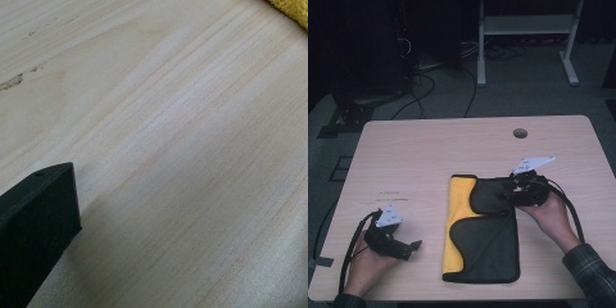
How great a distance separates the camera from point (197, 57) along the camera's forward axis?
132 mm

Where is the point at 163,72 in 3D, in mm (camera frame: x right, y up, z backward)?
(5, 38, -130)

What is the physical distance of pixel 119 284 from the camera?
9.2 centimetres

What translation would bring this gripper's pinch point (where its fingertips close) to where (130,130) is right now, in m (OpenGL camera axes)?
(-0.033, 0.017, -0.006)

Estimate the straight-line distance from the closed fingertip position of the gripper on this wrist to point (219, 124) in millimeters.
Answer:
20

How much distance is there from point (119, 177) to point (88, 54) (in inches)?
2.64

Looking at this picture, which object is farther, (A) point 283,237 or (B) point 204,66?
(B) point 204,66

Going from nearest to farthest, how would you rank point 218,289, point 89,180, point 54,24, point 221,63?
point 218,289
point 89,180
point 221,63
point 54,24

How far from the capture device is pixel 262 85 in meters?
0.121

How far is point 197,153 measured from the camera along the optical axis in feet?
0.360

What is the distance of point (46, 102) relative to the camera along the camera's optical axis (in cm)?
12.8

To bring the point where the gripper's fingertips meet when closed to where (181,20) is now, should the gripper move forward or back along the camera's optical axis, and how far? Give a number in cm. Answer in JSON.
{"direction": "forward", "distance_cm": 3.3}

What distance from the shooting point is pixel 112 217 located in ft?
0.335

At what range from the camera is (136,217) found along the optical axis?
0.332 ft

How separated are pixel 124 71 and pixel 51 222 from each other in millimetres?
81

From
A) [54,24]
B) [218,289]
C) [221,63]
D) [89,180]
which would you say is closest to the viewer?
[218,289]

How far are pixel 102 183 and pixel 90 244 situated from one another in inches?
0.88

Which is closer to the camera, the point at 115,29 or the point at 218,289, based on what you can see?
the point at 218,289

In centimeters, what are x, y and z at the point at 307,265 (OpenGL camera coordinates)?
(5.1, -3.7, -8.7)

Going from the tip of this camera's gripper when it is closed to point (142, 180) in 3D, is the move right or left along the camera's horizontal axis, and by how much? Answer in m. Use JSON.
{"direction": "left", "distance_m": 0.028}

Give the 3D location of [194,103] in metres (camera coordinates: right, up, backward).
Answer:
(0.018, 0.022, -0.121)

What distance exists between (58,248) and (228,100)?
0.284ft

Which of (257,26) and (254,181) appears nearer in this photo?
(254,181)

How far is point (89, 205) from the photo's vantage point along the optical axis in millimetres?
105

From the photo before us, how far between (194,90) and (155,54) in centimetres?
2.8

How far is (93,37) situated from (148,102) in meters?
0.049

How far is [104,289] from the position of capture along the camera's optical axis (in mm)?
92
